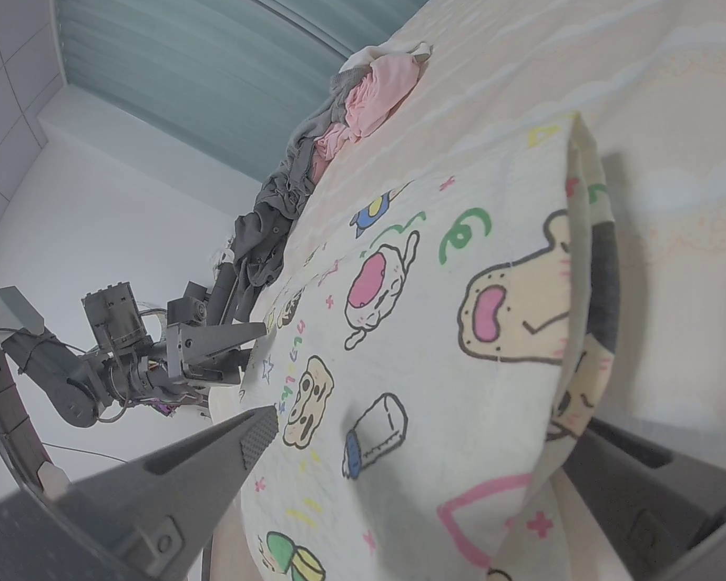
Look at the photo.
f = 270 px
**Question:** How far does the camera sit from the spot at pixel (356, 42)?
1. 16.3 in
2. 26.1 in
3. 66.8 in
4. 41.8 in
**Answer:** 4

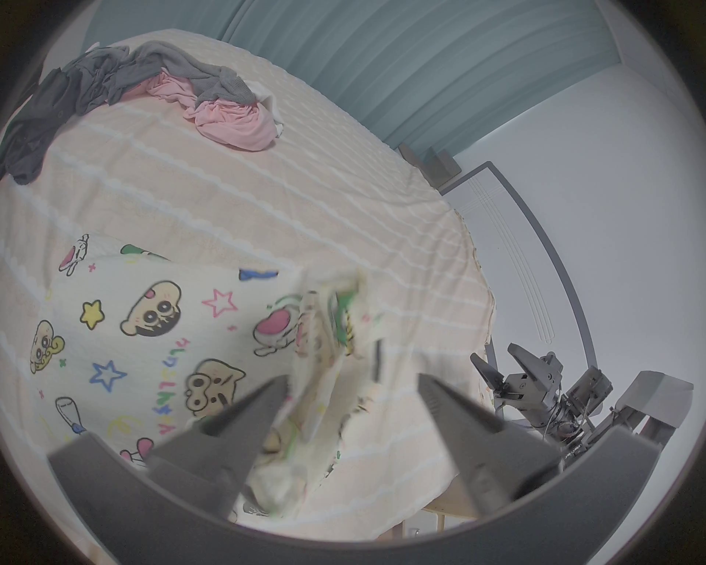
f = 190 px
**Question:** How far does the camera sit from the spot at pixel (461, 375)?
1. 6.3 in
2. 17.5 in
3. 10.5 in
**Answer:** 2

